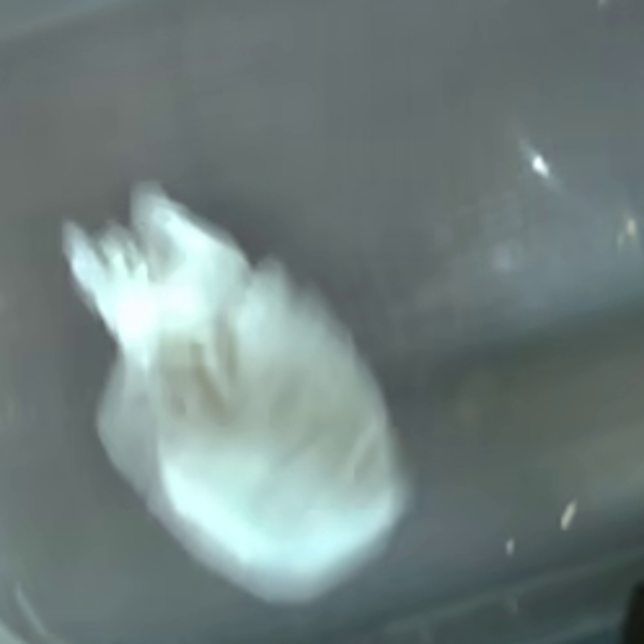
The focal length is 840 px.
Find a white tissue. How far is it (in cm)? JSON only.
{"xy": [244, 417], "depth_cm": 19.7}
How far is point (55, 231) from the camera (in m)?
0.195
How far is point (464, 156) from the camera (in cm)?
19.9
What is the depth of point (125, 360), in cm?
19.9
